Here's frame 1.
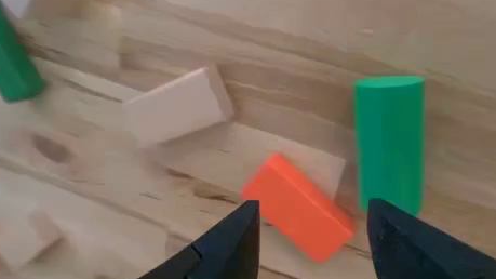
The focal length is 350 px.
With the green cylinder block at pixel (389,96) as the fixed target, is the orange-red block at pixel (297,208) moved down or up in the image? Up.
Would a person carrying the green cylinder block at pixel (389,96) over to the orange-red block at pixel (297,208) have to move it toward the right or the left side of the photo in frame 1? Left.
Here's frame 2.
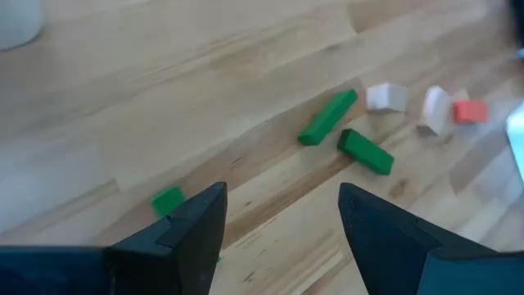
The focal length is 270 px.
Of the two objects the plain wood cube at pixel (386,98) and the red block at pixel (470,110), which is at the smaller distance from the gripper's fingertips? The plain wood cube.
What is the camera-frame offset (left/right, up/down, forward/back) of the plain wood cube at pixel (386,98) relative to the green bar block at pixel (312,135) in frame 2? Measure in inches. Right 3.5 in, up 1.7 in and forward 1.3 in.
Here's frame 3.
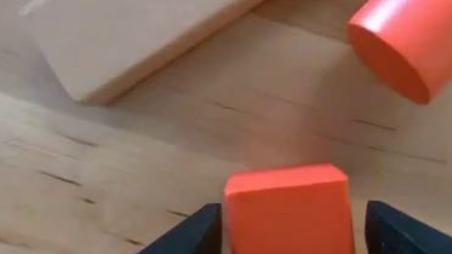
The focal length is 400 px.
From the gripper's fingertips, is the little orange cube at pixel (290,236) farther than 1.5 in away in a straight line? No.
